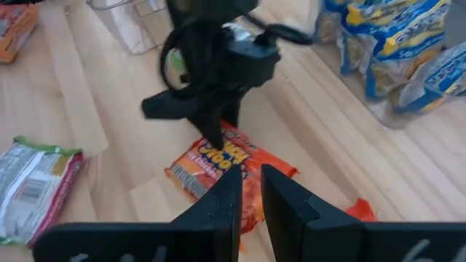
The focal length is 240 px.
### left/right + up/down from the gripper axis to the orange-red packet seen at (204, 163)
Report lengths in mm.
45 mm to the left / 88 mm down

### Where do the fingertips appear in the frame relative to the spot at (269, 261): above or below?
Above

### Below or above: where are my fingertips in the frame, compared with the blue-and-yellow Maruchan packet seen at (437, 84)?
Below

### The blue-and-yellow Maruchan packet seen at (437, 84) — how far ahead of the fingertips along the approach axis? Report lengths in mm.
Approximately 192 mm

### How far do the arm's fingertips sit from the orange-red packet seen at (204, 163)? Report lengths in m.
Approximately 0.200 m

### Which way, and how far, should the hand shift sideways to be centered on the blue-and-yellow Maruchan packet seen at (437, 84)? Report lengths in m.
0.241 m to the right

